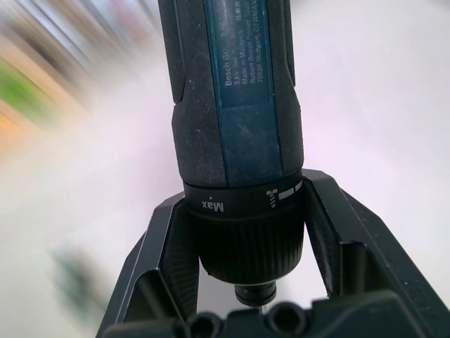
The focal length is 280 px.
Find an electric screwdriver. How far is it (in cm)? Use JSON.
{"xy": [236, 123], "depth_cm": 6.8}
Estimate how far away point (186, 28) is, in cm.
6.7
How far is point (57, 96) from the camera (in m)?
0.368
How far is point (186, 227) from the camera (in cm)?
8.0
